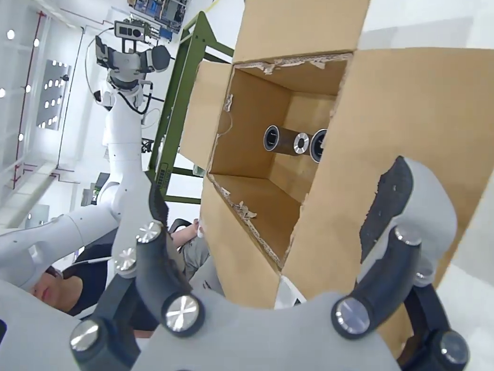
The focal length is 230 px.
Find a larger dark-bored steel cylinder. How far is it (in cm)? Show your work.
Position in the image: (283, 141)
Opposite edges: (284, 153), (288, 129)
Apparent size = √((288 - 284)² + (153 - 129)²) = 24 px
True size ≈ 4.8 cm
Depth = focal length × true size / apparent size = 230 × 4.8 / 24 = 46.0 cm
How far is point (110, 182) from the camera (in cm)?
60.2
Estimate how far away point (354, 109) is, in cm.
18.7
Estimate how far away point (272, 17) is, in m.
0.32
